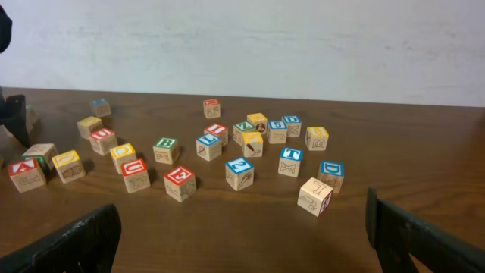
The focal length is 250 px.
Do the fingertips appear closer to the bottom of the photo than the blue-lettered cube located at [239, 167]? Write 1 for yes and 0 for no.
1.
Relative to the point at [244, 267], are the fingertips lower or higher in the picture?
Higher.
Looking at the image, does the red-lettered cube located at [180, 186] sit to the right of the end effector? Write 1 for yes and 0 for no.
0
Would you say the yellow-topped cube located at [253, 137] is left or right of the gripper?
Right.
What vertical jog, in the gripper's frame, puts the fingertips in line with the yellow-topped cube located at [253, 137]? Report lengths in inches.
3.8 in down.
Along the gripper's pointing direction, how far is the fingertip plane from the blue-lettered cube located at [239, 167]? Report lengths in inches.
8.4 in.
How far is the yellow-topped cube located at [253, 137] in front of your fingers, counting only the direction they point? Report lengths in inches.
11.4 in.
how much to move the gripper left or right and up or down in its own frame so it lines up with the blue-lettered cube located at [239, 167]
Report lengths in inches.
0.1 in left and 4.2 in down.
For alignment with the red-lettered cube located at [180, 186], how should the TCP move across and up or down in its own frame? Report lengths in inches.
3.0 in left and 4.5 in down.
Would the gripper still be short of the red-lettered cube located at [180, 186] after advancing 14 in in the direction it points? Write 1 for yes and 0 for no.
0
